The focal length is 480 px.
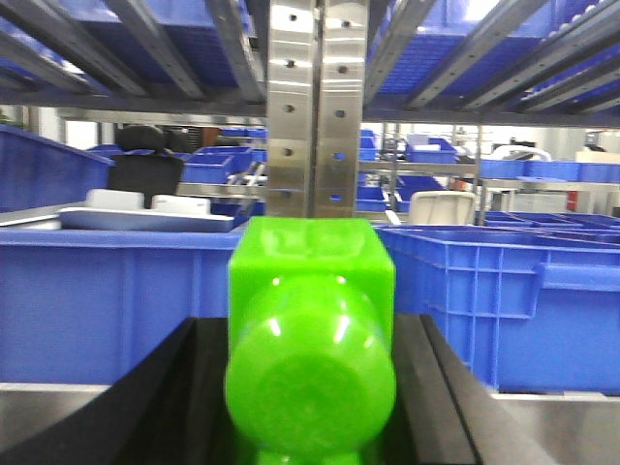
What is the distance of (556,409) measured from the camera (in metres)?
0.492

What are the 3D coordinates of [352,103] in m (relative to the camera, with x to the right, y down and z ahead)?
(0.063, -0.126, 0.562)

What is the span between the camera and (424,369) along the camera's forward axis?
0.296 ft

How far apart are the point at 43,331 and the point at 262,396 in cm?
46.8

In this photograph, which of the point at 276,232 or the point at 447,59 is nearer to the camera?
the point at 276,232

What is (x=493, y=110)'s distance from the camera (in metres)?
1.232

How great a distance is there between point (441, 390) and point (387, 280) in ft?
0.068

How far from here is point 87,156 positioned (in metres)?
1.058

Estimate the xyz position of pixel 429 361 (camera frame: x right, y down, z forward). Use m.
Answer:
(0.025, 0.029, 0.093)

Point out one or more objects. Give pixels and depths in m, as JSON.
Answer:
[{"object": "green block", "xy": [310, 281], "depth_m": 0.088}]

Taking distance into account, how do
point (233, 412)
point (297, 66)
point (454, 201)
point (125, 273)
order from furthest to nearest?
point (454, 201) > point (297, 66) > point (125, 273) > point (233, 412)

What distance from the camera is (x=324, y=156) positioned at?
0.575 metres

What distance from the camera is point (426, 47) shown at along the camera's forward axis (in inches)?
32.82

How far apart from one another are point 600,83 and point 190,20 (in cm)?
79.9

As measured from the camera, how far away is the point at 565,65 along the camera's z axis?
93.6 cm

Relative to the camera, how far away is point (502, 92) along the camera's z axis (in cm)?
107.7

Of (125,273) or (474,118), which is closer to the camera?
(125,273)
